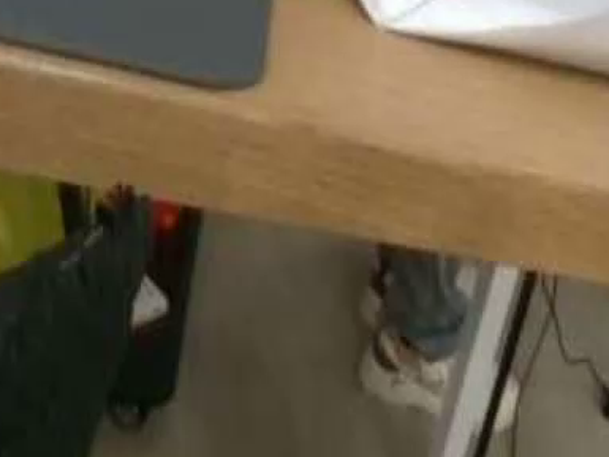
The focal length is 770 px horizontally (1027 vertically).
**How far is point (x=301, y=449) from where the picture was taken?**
Somewhere near 47.6 inches.

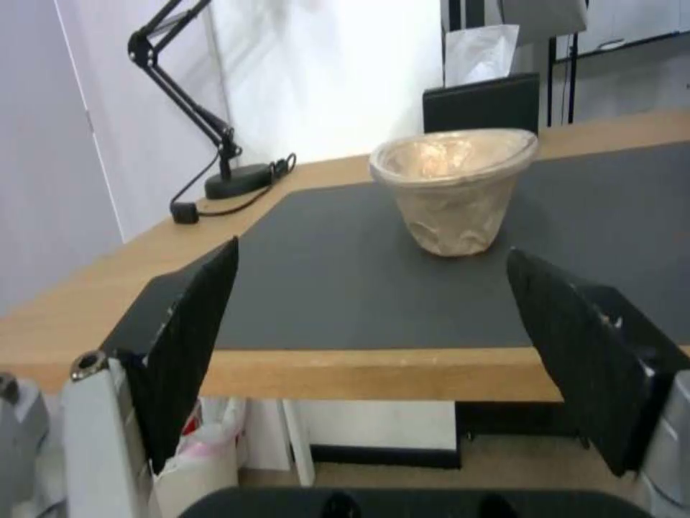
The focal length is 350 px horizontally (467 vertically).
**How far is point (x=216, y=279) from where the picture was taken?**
Somewhere near 4.3 inches.

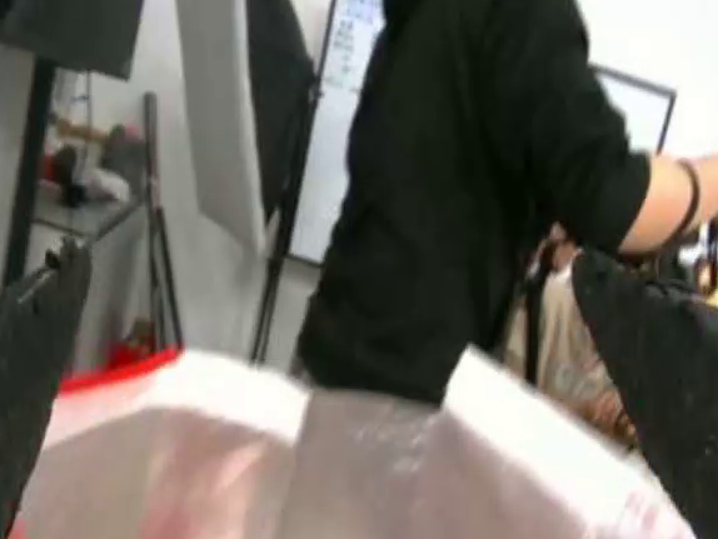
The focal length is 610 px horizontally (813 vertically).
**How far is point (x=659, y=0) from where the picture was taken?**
Somewhere near 108.9 inches.

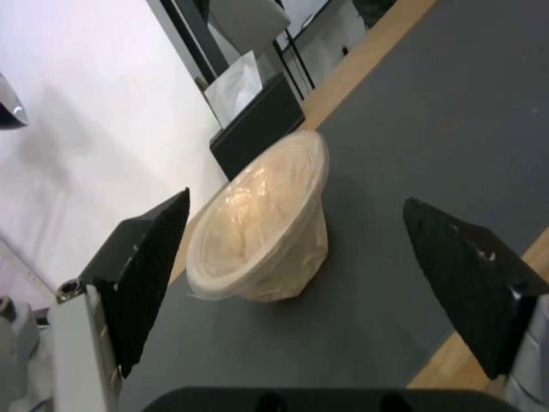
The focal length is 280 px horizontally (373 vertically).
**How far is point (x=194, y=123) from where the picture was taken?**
Somewhere near 27.8 inches.

